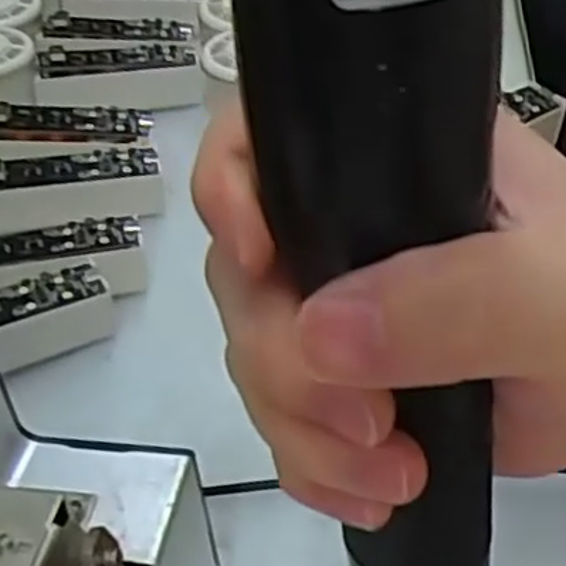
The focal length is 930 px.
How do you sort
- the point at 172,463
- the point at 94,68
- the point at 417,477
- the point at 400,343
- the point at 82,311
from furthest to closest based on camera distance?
the point at 94,68, the point at 82,311, the point at 172,463, the point at 417,477, the point at 400,343

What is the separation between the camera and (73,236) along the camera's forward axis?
1.408ft

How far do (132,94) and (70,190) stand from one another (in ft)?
0.36

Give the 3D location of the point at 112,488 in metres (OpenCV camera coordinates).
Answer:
(-0.049, 0.059, 0.270)

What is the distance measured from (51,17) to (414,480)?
498mm

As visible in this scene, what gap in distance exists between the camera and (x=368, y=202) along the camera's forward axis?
0.16m

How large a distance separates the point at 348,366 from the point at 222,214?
3.8cm

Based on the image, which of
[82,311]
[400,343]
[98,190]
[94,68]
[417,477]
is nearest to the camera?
[400,343]

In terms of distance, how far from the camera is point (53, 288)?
0.41m

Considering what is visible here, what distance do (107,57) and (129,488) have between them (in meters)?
0.35

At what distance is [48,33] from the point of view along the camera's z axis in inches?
22.87

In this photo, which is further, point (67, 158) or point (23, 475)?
point (67, 158)

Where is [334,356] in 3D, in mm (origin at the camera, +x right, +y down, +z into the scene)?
(8, 12, 147)

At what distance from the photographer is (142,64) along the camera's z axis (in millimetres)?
553

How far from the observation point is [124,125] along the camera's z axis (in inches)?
19.61

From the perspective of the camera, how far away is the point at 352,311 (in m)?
0.15

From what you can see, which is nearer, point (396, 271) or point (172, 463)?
point (396, 271)

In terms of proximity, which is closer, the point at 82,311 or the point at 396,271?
the point at 396,271

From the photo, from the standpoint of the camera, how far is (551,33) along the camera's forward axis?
3.204 ft

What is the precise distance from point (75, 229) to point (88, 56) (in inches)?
6.30

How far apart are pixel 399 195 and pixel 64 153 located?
1.151 feet

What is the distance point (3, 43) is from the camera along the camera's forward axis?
0.54 meters

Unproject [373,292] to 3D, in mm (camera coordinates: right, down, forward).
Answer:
(14, 2, 147)
